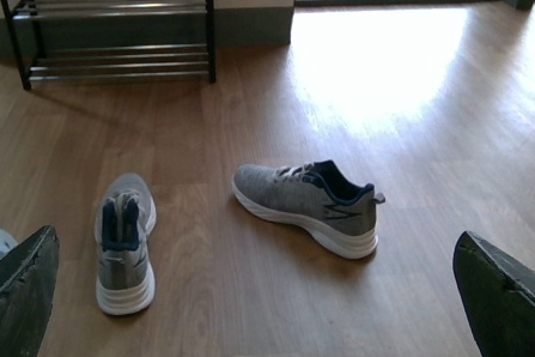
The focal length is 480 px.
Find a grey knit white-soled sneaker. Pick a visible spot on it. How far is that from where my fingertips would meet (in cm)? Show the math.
Where the fingertips would meet: pixel (255, 243), depth ≈ 10.0 cm
Grey knit white-soled sneaker: pixel (311, 197), depth ≈ 75.8 cm
Forward = object depth − fingertip depth = 75.8 − 10.0 = 65.8 cm
Right of the fingertips ≈ 14.1 cm
Down from the fingertips ≈ 7.4 cm
Total distance = √(forward² + right² + down²) = √(65.8² + 14.1² + 7.4²) = 67.7 cm
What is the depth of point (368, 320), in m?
0.665
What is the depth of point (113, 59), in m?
1.405
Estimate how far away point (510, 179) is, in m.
0.918
